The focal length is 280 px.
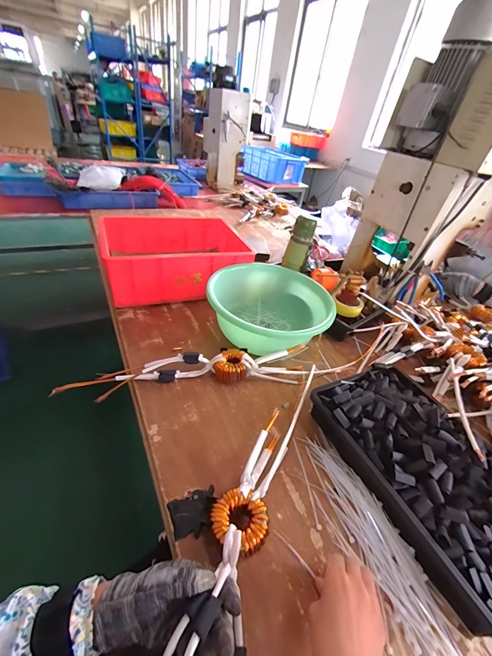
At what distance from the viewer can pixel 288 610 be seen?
33.4cm

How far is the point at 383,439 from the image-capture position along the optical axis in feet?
1.47

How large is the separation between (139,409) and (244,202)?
137.6 cm

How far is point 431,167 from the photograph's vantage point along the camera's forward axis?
2.243 ft

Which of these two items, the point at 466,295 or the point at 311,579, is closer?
the point at 311,579

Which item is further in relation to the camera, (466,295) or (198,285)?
(466,295)

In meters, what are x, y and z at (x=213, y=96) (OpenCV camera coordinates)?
(-0.179, -1.265, 1.515)

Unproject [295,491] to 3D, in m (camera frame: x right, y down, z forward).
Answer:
(0.078, 0.258, 0.438)

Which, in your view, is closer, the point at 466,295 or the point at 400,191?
the point at 400,191

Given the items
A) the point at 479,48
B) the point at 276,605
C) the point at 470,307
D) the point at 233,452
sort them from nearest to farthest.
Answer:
the point at 276,605 < the point at 233,452 < the point at 479,48 < the point at 470,307

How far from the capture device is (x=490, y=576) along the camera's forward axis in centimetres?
35.0

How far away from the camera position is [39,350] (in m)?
1.38

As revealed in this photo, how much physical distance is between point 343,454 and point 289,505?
4.85 inches

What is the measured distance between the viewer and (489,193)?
0.72 meters

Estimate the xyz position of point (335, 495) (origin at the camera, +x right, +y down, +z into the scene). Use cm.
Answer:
(14.2, 26.5, 43.8)

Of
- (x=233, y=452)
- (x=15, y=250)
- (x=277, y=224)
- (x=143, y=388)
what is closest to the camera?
(x=233, y=452)

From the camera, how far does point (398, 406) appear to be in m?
0.48

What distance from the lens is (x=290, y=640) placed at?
0.31m

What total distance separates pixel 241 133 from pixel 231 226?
72.2 cm

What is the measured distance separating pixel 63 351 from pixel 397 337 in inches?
59.61

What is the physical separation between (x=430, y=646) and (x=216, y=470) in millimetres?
322

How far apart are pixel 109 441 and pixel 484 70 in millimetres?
1699

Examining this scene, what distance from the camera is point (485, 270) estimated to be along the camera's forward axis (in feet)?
3.39
